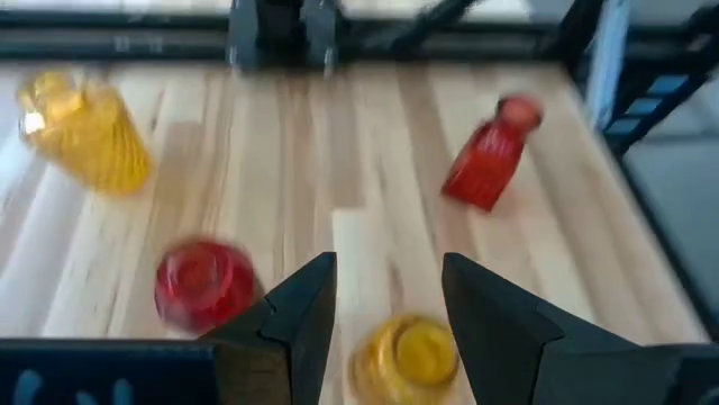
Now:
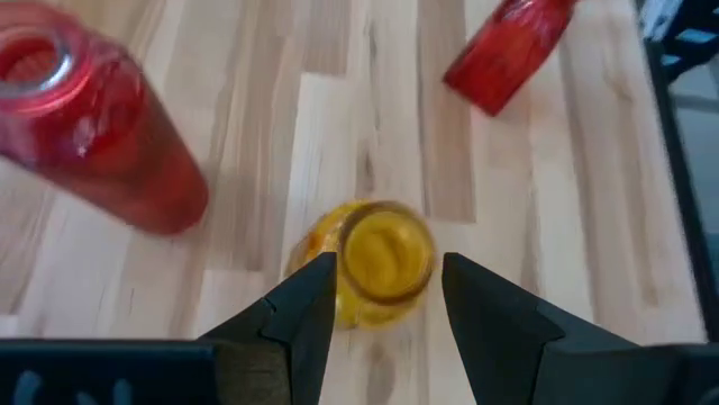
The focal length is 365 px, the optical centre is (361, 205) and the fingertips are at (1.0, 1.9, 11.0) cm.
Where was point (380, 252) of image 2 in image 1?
[419, 353]
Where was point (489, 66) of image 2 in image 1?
[474, 179]
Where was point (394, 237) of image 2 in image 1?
[431, 341]
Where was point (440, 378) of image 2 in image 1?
out of view
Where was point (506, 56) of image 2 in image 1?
[485, 171]
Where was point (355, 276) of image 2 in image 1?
[406, 370]
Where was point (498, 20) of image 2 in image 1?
[473, 149]
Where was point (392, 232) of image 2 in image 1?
[428, 337]
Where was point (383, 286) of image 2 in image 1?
[426, 374]
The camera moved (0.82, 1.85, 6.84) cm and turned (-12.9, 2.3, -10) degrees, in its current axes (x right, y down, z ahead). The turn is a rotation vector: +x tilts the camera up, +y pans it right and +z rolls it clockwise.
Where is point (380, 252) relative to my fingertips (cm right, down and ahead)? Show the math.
In image 1: (419, 353)
Lens distortion: small
Corrected for the turn = (419, 353) rotated by (12.9, -2.3, 10) degrees = (383, 270)
Shift in y = 270 − 252 = 18 px
Pixels from centre = 270 − 205 = 65 px
Depth = (focal length × move down − pixels from centre × move ahead) ÷ shift = (365 × 1.85 − 65 × 6.84) ÷ 18 = (675.25 − 444.6) ÷ 18 = 230.65 ÷ 18 = 12.8 cm
Right of the camera = (x − centre x) × depth ÷ focal length = (380 − 361) × 12.8 ÷ 365 = 0.7 cm
Down from the camera = (y − centre y) × depth ÷ focal length = (252 − 205) × 12.8 ÷ 365 = 1.6 cm
Offset = (right, down, depth) − fingertips = (0.7, 1.6, 12.8) − (1.0, 1.9, 11.0) = (-0.3, -0.3, 1.8) cm
Would the fingertips close on that exact spot? no
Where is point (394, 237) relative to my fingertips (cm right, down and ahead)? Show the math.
In image 1: (431, 341)
Lens distortion: small
Corrected for the turn = (431, 341) rotated by (12.9, -2.3, 10) degrees = (396, 261)
Shift in y = 261 − 237 = 24 px
Pixels from centre = 261 − 205 = 56 px
Depth = (focal length × move down − pixels from centre × move ahead) ÷ shift = (365 × 1.85 − 56 × 6.84) ÷ 24 = (675.25 − 383.04) ÷ 24 = 292.21 ÷ 24 = 12.2 cm
Right of the camera = (x − centre x) × depth ÷ focal length = (394 − 361) × 12.2 ÷ 365 = 1.1 cm
Down from the camera = (y − centre y) × depth ÷ focal length = (237 − 205) × 12.2 ÷ 365 = 1.1 cm
Offset = (right, down, depth) − fingertips = (1.1, 1.1, 12.2) − (1.0, 1.9, 11.0) = (0.1, -0.8, 1.2) cm
Would the fingertips close on that exact spot? maybe
